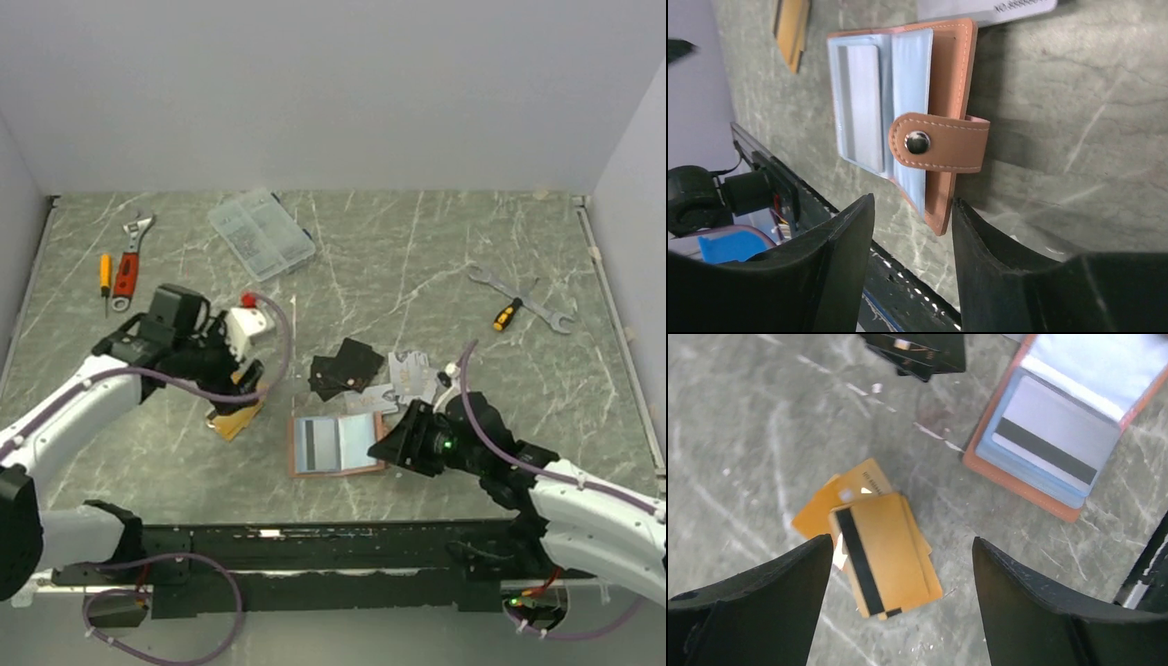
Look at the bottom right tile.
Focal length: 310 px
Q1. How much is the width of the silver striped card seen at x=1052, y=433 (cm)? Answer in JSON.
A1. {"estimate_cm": 5.8}

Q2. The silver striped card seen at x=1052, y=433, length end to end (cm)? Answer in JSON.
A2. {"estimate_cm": 8.9}

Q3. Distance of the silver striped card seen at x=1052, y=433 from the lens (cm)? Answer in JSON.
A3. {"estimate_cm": 23.1}

